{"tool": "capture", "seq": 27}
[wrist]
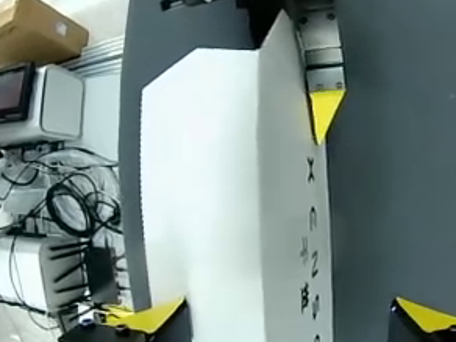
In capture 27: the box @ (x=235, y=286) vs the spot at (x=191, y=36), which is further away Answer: spot at (x=191, y=36)
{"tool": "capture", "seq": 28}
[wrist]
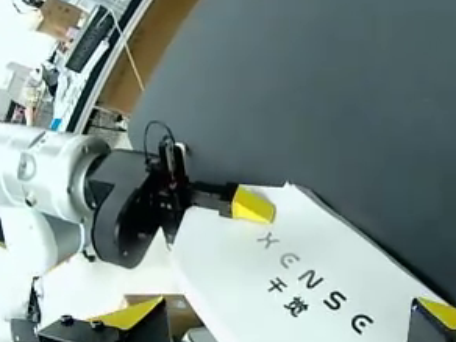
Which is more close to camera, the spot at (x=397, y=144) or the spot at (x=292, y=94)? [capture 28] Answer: spot at (x=397, y=144)
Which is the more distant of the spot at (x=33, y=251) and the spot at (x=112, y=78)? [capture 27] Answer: spot at (x=112, y=78)
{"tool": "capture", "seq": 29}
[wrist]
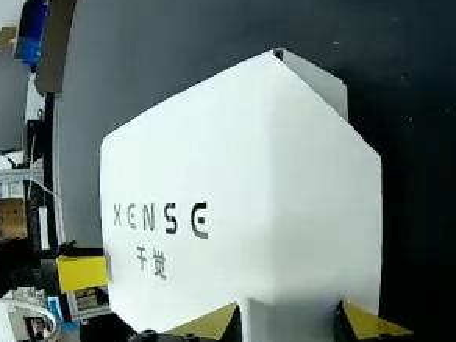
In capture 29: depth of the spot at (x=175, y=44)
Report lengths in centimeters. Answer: 24.3
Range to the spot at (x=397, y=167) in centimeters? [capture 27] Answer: 25.2
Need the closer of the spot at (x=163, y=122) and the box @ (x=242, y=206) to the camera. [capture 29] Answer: box @ (x=242, y=206)
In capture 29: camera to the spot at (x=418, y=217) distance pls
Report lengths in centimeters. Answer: 10.0
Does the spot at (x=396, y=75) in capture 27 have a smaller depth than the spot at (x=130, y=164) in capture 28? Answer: Yep
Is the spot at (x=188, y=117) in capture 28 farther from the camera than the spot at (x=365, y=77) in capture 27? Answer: Yep
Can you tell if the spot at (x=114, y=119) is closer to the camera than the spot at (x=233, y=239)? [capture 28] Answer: Nope
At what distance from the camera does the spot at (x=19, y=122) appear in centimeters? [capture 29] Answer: 253.2
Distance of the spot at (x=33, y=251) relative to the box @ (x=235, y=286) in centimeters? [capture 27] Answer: 102.0
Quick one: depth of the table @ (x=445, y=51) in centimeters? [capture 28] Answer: 26.9
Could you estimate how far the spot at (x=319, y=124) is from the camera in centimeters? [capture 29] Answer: 10.2
